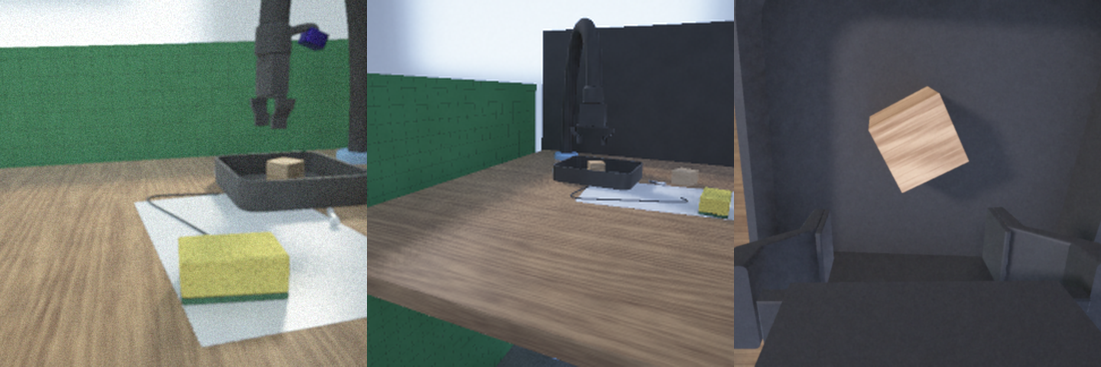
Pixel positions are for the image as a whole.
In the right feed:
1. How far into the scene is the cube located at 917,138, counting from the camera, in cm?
Its depth is about 17.9 centimeters.
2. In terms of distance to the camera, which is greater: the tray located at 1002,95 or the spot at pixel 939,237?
That's the spot at pixel 939,237.
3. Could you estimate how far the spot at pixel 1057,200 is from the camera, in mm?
Depth: 252 millimeters.
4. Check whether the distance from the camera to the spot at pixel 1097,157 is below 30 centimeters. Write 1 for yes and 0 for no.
1
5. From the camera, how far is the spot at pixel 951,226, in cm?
That's 25.0 centimeters.
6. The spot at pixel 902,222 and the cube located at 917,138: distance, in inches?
It's about 3.3 inches.
